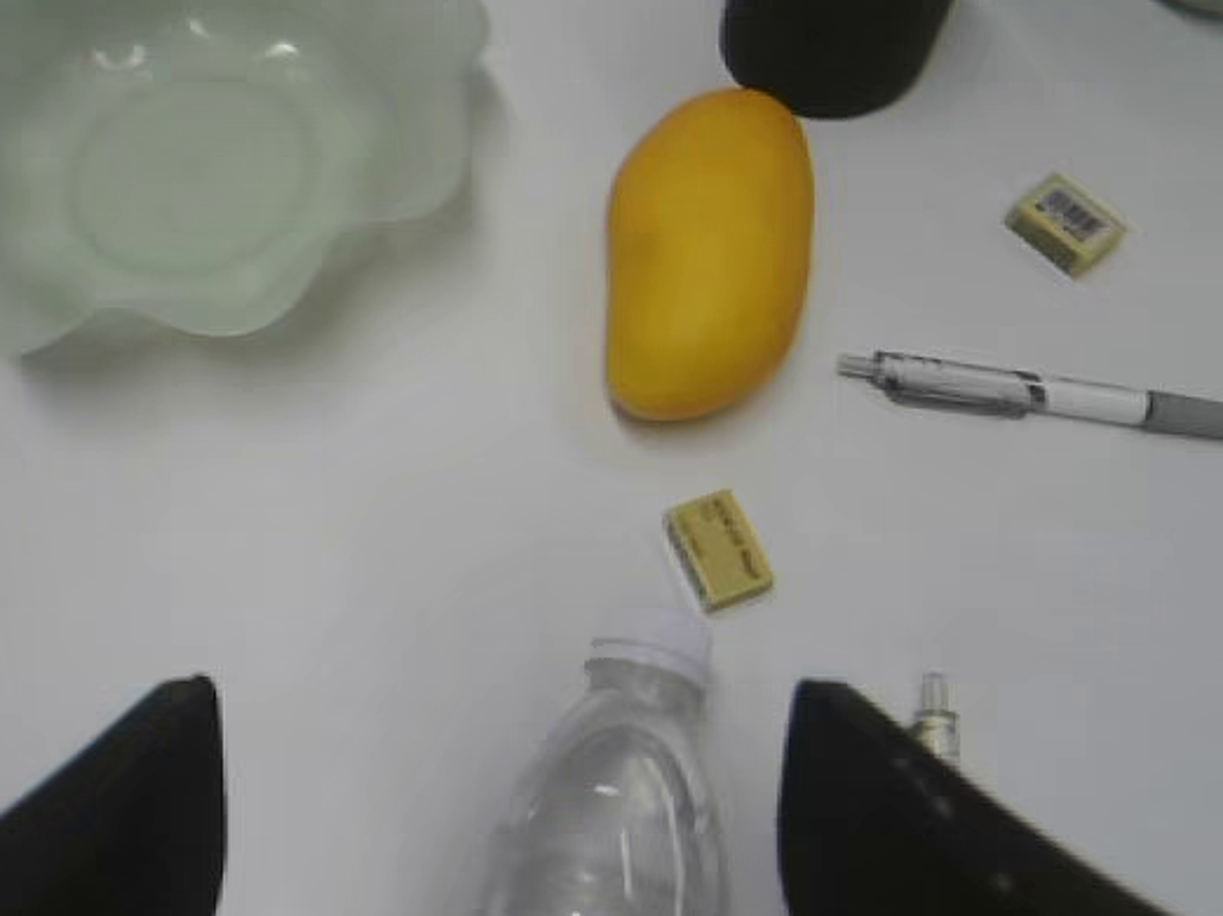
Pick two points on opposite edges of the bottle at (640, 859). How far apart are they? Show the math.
Actual size ≈ 5.4 cm
Edge pixels: (504, 819), (718, 882)
Apparent size = sqrt((718 - 504)^2 + (882 - 819)^2) = 223 px
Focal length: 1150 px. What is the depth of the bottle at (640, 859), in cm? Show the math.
Distance from the camera = focal length * actual size / apparent size = 1150 * 5.4 / 223 = 27.8 cm
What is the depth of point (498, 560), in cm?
35.6
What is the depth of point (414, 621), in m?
0.348
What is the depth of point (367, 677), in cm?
34.2
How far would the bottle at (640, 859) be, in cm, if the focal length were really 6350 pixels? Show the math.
Distance from the camera = focal length * actual size / apparent size = 6350 * 5.4 / 223 = 153.8 cm
